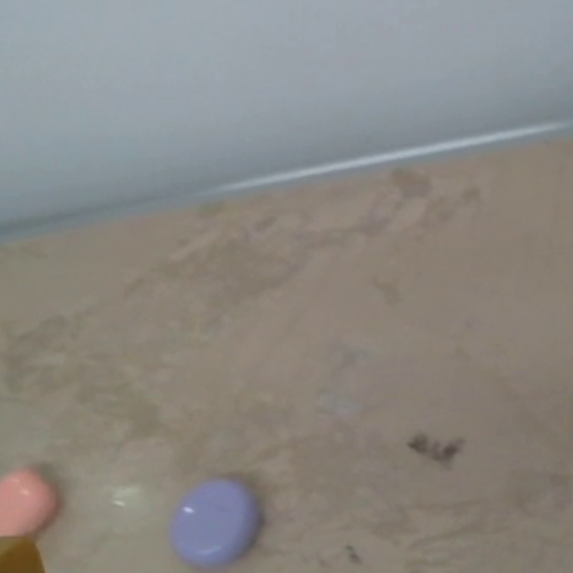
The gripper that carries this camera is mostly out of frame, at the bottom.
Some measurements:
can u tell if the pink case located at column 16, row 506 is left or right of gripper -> left
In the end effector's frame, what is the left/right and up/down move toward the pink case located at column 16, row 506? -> left 8.7 in, then down 8.1 in
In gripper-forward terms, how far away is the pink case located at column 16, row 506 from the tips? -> 9.5 in
